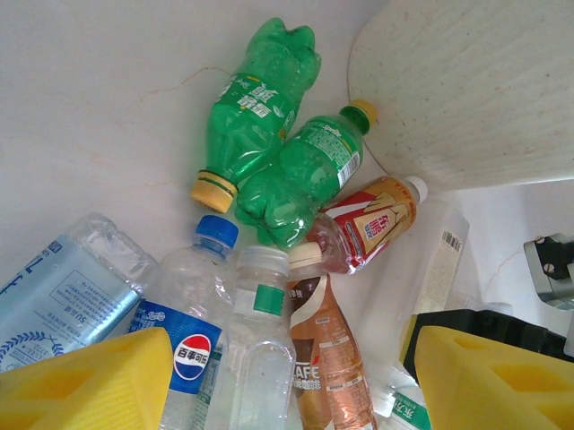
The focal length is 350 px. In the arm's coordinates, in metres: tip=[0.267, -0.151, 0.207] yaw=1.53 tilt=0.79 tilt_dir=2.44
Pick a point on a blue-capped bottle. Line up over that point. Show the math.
Blue-capped bottle: at (190, 302)
Spot straight below the gripper: (171, 303)
Offset right in the picture ≈ 0.012 m
Offset up in the picture ≈ 0.000 m
Picture right, in the arm's axes = (cos(yaw), sin(yaw)) = (cos(1.53), sin(1.53)) = (0.041, 0.999)
Picture up, in the arm's axes = (-sin(yaw), cos(yaw)) = (-0.999, 0.041)
Move = offset right × picture right + offset up × picture up = 0.012 × (0.041, 0.999) + 0.000 × (-0.999, 0.041) = (0.000, 0.012) m
Target = tip + move = (0.267, -0.151) + (0.000, 0.012) = (0.267, -0.139) m
Distance to move = √(0.000² + 0.012²) = 0.012 m
Lined up before moving (within 0.02 m)? 0.012 < 0.02, so yes
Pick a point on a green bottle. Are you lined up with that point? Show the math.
Green bottle: at (254, 111)
Spot straight below the gripper: (171, 303)
Offset right in the picture ≈ 0.051 m
Offset up in the picture ≈ 0.130 m
Picture right, in the arm's axes = (cos(yaw), sin(yaw)) = (cos(1.53), sin(1.53)) = (0.041, 0.999)
Picture up, in the arm's axes = (-sin(yaw), cos(yaw)) = (-0.999, 0.041)
Move = offset right × picture right + offset up × picture up = 0.051 × (0.041, 0.999) + 0.130 × (-0.999, 0.041) = (-0.128, 0.056) m
Target = tip + move = (0.267, -0.151) + (-0.128, 0.056) = (0.139, -0.095) m
Distance to move = √((-0.128)² + 0.056²) = 0.140 m
Lined up (within 0.02 m)? 0.140 ≥ 0.02, so no
